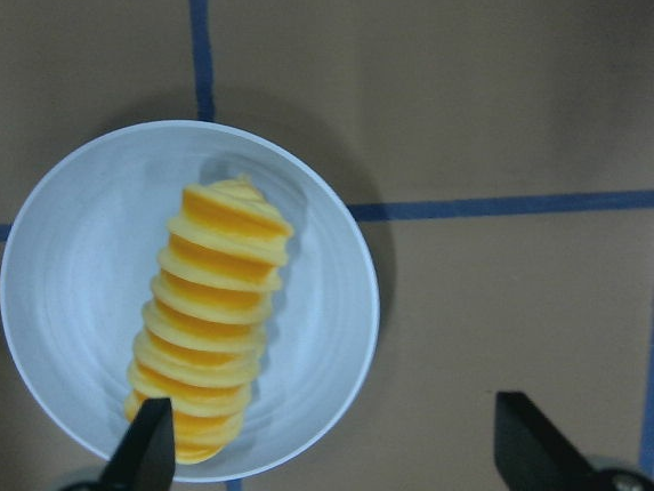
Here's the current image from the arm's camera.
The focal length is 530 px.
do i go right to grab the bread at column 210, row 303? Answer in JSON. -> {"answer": false}
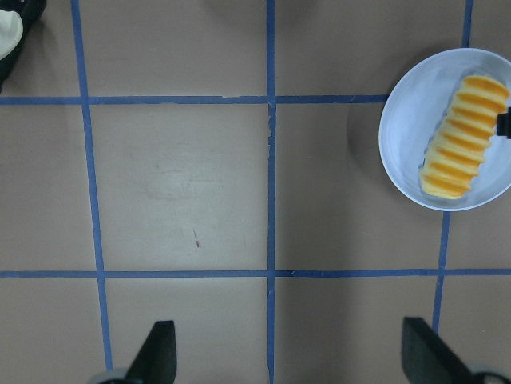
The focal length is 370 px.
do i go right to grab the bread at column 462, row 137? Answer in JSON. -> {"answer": true}
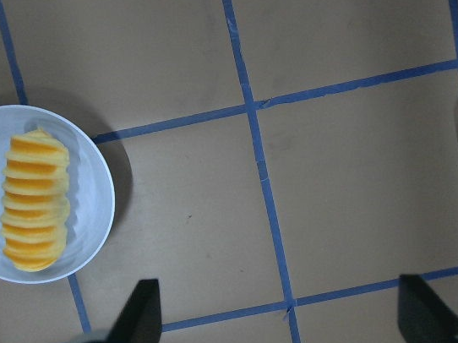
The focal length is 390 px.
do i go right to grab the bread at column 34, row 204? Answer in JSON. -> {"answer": false}
